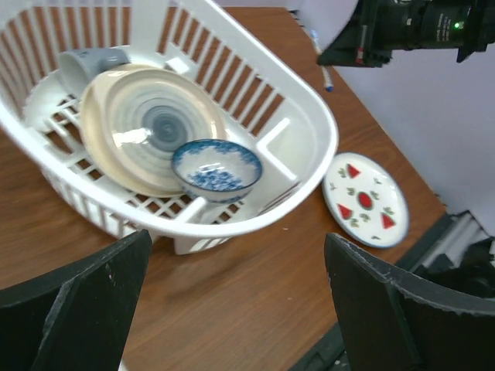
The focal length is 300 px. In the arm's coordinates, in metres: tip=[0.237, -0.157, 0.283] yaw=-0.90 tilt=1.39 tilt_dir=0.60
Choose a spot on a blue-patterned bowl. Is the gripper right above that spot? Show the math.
Blue-patterned bowl: pixel (216, 165)
Where the gripper would land: (160, 315)
Error right in the image ≈ 0.046 m
Error up in the image ≈ 0.202 m
Image right, in the arm's axes = (cos(yaw), sin(yaw)) = (cos(-0.90), sin(-0.90)) = (0.622, -0.783)
Image up, in the arm's axes = (-sin(yaw), cos(yaw)) = (0.783, 0.622)
Move = error right × image right + error up × image up = 0.046 × (0.622, -0.783) + 0.202 × (0.783, 0.622) = (0.187, 0.090) m
Goal = tip + move = (0.237, -0.157) + (0.187, 0.090) = (0.424, -0.067) m
Distance to move = √(0.187² + 0.090²) = 0.208 m
Lined up (within 0.02 m)? 0.208 ≥ 0.02, so no
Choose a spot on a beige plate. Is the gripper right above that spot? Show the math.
Beige plate: pixel (147, 123)
Where the gripper would land: (160, 315)
Error right in the image ≈ -0.062 m
Error up in the image ≈ 0.245 m
Image right, in the arm's axes = (cos(yaw), sin(yaw)) = (cos(-0.90), sin(-0.90)) = (0.622, -0.783)
Image up, in the arm's axes = (-sin(yaw), cos(yaw)) = (0.783, 0.622)
Move = error right × image right + error up × image up = -0.062 × (0.622, -0.783) + 0.245 × (0.783, 0.622) = (0.153, 0.201) m
Goal = tip + move = (0.237, -0.157) + (0.153, 0.201) = (0.390, 0.044) m
Distance to move = √(0.153² + 0.201²) = 0.253 m
Lined up (within 0.02 m)? 0.253 ≥ 0.02, so no
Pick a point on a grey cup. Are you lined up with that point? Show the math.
Grey cup: pixel (89, 65)
Where the gripper would land: (160, 315)
Error right in the image ≈ -0.150 m
Error up in the image ≈ 0.297 m
Image right, in the arm's axes = (cos(yaw), sin(yaw)) = (cos(-0.90), sin(-0.90)) = (0.622, -0.783)
Image up, in the arm's axes = (-sin(yaw), cos(yaw)) = (0.783, 0.622)
Move = error right × image right + error up × image up = -0.150 × (0.622, -0.783) + 0.297 × (0.783, 0.622) = (0.139, 0.302) m
Goal = tip + move = (0.237, -0.157) + (0.139, 0.302) = (0.376, 0.145) m
Distance to move = √(0.139² + 0.302²) = 0.332 m
Lined up (within 0.02 m)? 0.332 ≥ 0.02, so no
